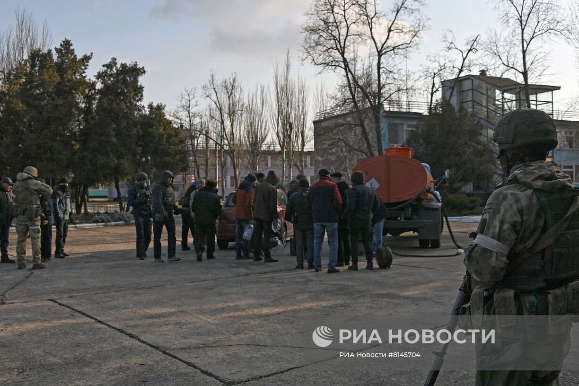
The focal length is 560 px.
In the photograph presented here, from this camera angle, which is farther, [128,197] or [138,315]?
[128,197]

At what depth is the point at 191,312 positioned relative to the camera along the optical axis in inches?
263

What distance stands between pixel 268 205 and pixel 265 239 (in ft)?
2.41

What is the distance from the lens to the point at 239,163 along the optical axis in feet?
162

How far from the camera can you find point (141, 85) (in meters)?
29.8

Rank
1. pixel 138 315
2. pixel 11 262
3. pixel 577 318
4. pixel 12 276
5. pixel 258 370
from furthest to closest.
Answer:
pixel 11 262
pixel 12 276
pixel 138 315
pixel 258 370
pixel 577 318

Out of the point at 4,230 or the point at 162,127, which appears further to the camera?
the point at 162,127

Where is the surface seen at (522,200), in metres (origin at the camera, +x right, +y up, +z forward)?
(1.01, -0.03, 2.42)

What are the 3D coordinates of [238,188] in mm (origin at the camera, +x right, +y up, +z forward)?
(-1033, 90, 11375)

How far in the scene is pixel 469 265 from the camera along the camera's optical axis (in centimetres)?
249

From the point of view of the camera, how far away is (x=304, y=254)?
36.1 feet

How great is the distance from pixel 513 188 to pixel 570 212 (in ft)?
0.84

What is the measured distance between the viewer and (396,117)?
4147 cm

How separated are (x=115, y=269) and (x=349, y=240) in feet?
14.4

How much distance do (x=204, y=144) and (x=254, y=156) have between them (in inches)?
395

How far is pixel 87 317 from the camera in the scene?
638cm

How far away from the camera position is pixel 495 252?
94.5 inches

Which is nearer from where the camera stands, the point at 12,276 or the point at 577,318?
the point at 577,318

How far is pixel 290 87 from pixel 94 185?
877 inches

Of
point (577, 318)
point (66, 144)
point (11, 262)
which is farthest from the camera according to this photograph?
point (66, 144)

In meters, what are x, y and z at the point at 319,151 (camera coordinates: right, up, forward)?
(2.13, 2.96, 39.81)

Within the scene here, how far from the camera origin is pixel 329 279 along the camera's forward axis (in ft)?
29.4

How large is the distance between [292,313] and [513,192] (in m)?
4.40
